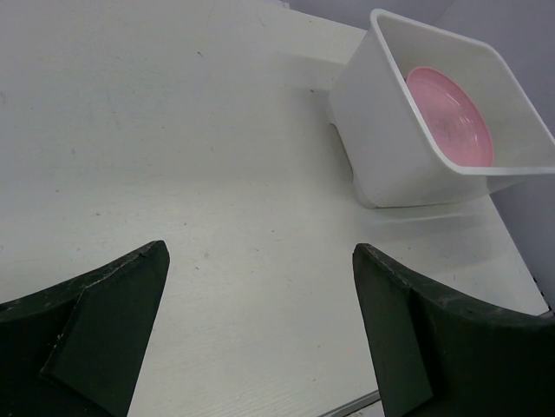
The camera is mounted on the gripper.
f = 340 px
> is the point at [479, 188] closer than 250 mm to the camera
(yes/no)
no
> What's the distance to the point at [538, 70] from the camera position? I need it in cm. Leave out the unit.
69.1
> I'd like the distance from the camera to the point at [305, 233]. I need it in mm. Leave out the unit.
470
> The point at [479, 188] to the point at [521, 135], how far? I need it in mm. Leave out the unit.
174
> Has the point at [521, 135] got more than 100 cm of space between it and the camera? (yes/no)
no
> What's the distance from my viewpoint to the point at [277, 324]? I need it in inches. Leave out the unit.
15.8
